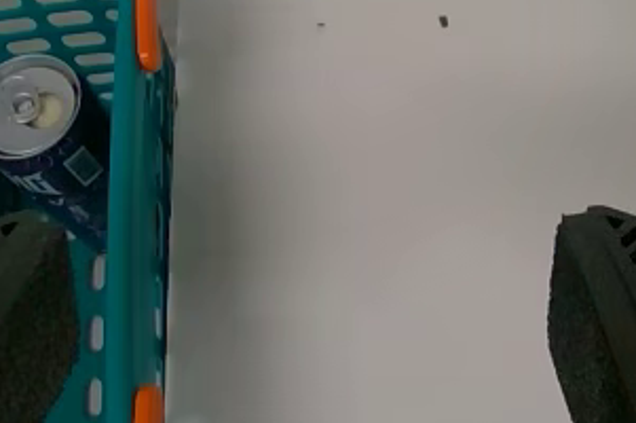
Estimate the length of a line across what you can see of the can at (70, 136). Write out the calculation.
Physical size ≈ 5.1 cm
Endpoints: (21, 186), (100, 107)
Size in pixels = √((100 − 21)² + (186 − 107)²) = 112 px
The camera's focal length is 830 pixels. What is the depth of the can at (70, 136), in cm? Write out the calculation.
Distance = focal length × physical size ÷ size in pixels = 830 × 5.1 ÷ 112 = 37.8 cm
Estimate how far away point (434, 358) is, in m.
0.323
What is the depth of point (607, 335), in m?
0.093
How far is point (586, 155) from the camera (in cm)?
35.3
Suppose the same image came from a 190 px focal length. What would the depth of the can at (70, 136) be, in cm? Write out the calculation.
Distance = focal length × physical size ÷ size in pixels = 190 × 5.1 ÷ 112 = 8.7 cm
